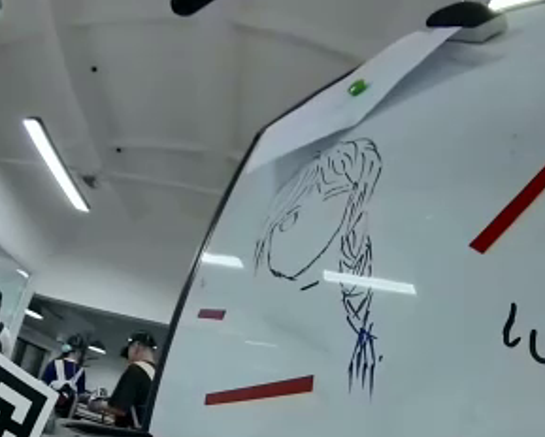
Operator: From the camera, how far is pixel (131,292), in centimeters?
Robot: 415.9
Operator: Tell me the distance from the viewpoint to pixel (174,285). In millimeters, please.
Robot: 4208
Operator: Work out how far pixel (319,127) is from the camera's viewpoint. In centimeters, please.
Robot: 39.0
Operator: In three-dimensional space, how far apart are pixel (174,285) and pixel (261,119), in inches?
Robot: 100.8
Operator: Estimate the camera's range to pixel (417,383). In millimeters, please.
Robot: 105
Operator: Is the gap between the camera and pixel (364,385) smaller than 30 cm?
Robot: Yes.
